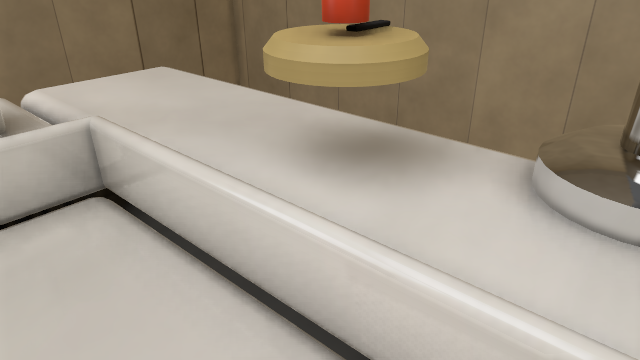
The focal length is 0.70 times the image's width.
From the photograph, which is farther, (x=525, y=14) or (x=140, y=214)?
(x=525, y=14)

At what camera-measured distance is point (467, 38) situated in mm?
1386

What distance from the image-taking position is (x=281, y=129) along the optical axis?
13.46 inches

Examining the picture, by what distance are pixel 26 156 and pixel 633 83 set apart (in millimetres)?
1319

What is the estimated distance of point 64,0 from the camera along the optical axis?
1546 millimetres

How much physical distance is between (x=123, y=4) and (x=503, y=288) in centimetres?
186.2

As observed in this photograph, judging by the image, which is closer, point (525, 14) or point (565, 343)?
point (565, 343)

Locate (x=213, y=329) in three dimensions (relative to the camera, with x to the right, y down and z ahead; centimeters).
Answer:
(-5.2, 7.3, 21.9)

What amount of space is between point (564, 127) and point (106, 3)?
1.606 metres

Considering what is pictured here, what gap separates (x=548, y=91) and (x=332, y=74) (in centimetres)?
126.4

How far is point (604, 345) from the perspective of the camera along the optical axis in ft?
0.452

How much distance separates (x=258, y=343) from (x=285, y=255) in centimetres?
4.2

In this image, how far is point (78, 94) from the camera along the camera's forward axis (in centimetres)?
43.6

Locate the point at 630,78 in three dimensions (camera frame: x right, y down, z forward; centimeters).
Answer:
(78.9, -25.8, 114.2)

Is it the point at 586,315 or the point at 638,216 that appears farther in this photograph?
the point at 638,216

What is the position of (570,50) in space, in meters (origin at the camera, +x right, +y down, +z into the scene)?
(0.675, -0.349, 1.210)

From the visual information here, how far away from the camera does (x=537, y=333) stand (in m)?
0.144

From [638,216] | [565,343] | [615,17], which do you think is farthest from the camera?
[615,17]

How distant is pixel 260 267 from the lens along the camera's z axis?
0.239 metres

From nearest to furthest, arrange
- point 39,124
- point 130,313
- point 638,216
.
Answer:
1. point 638,216
2. point 130,313
3. point 39,124

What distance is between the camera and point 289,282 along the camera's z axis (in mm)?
225

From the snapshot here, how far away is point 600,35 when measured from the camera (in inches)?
45.42

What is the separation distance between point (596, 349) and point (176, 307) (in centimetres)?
18.6
